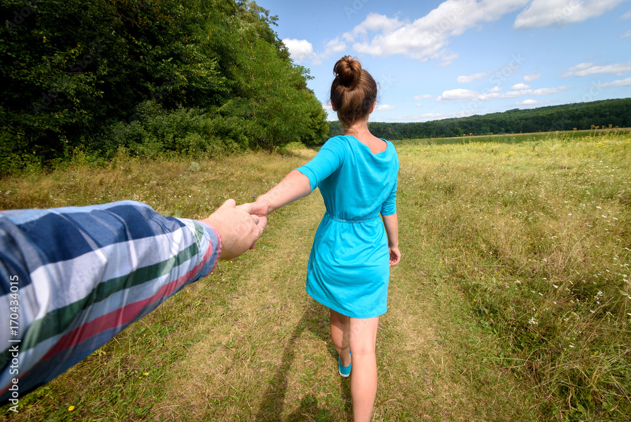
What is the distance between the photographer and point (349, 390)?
2.26 m

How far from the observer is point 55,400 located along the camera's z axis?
5.99 ft

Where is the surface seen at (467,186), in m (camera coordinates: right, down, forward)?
(4.38, -0.70, 6.83)

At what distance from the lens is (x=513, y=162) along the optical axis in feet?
36.0

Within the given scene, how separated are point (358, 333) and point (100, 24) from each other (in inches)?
471

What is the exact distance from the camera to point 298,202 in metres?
7.57

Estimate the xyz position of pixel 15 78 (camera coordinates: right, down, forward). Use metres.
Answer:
(-8.20, -3.63, 6.49)

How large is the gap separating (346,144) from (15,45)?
414 inches

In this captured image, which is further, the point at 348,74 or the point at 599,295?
the point at 599,295

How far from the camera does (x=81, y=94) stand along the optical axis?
7555 mm

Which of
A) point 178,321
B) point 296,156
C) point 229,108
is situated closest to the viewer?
point 178,321

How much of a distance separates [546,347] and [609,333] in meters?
0.51

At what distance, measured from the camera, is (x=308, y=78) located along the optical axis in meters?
18.3

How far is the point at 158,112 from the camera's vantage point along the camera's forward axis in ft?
35.0

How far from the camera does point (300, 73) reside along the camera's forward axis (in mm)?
17312

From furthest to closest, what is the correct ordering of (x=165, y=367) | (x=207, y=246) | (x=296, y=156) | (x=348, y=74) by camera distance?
1. (x=296, y=156)
2. (x=165, y=367)
3. (x=348, y=74)
4. (x=207, y=246)

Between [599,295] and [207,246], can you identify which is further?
[599,295]

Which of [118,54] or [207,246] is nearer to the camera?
[207,246]

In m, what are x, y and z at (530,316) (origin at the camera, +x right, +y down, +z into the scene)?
(2.34, 1.15, 2.57)

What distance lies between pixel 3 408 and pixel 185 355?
1.24 metres

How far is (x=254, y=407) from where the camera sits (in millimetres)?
2051

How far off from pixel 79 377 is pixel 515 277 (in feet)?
15.8

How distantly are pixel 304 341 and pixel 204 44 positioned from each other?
617 inches
